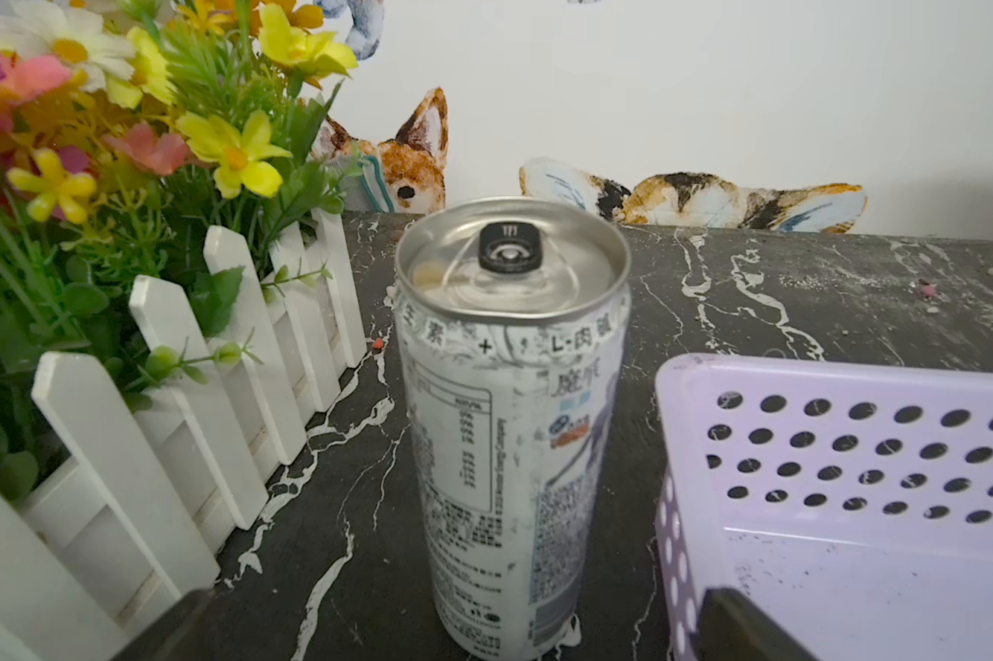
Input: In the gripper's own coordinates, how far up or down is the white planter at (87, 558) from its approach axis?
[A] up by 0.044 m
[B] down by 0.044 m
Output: B
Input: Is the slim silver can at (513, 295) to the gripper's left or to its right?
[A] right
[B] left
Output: A
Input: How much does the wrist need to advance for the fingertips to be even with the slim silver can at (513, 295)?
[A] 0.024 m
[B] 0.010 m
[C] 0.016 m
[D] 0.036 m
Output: D
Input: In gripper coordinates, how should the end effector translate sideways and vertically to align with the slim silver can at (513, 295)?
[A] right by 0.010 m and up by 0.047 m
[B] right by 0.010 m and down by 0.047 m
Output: A
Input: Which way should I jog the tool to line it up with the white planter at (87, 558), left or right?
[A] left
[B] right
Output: A
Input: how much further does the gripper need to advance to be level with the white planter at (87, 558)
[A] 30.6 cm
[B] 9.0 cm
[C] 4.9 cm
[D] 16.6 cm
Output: C
